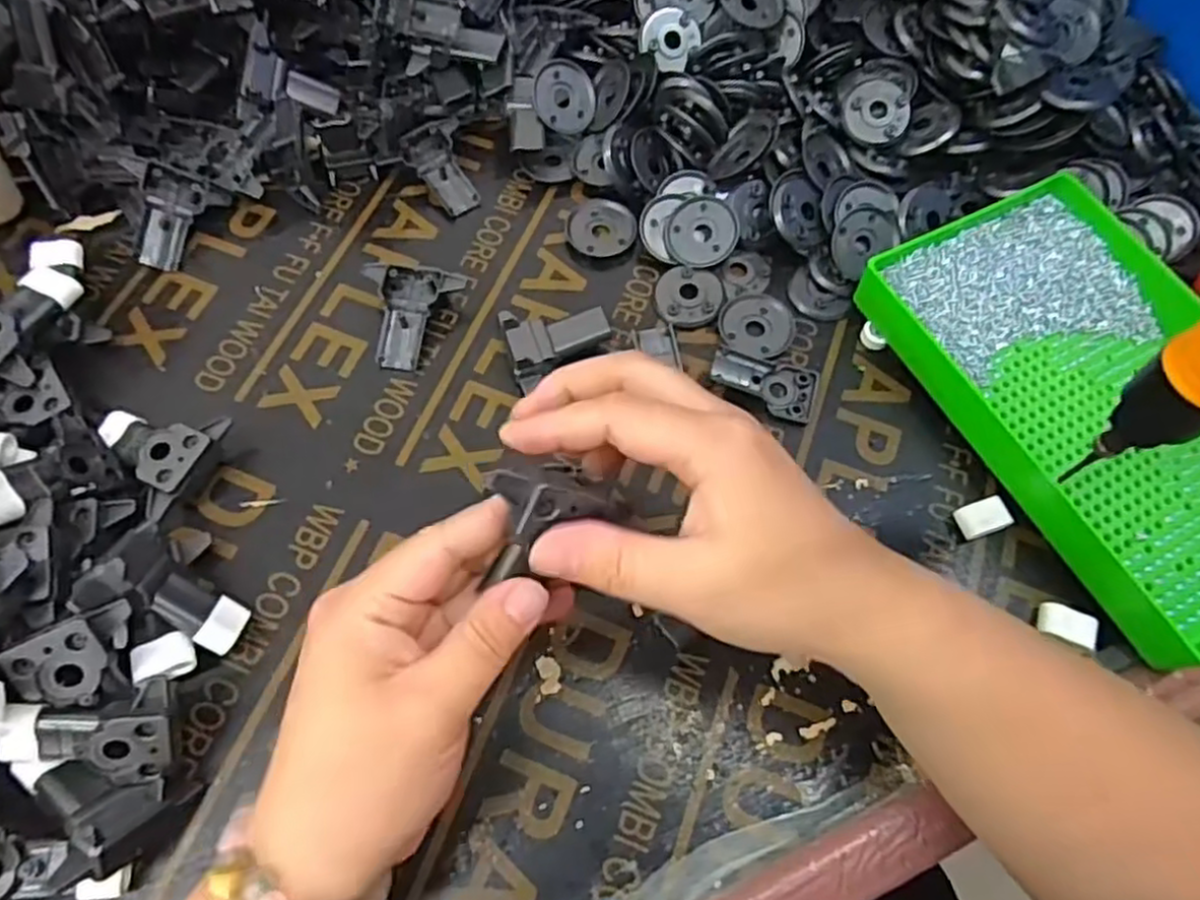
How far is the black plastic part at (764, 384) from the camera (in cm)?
40.7
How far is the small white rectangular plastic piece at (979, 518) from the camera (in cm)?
37.7
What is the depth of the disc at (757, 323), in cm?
42.4
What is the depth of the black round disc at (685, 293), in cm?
43.3
